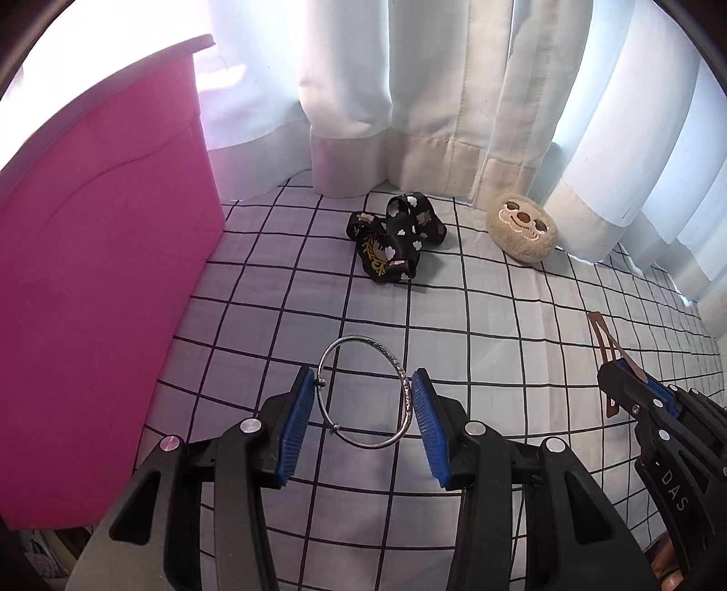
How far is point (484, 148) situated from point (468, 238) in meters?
0.093

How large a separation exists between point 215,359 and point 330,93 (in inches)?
9.18

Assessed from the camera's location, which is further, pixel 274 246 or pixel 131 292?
pixel 274 246

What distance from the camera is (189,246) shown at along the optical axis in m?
0.189

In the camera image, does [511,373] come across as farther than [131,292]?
Yes

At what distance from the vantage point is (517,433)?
162mm

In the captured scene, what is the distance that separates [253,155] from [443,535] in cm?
36.1

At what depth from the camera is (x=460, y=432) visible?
78 mm

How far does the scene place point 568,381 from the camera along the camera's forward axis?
0.182 m

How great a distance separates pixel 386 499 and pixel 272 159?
1.060 ft

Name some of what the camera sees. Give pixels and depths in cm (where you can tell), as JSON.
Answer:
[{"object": "clip", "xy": [605, 343]}, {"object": "pink box", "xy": [90, 291]}, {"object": "white curtains", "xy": [409, 100], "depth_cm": 20.3}, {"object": "thin silver bangle", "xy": [365, 393]}, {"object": "black patterned strap", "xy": [392, 239], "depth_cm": 20.7}]

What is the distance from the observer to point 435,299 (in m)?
0.217

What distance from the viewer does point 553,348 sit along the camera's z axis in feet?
0.646

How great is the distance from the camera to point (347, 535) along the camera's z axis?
0.421ft

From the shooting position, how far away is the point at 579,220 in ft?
0.705

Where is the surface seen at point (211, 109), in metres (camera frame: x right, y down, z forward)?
(-0.141, -0.182, 0.185)

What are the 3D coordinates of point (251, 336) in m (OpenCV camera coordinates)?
(-0.083, 0.024, 0.195)

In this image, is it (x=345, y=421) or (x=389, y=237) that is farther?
(x=389, y=237)
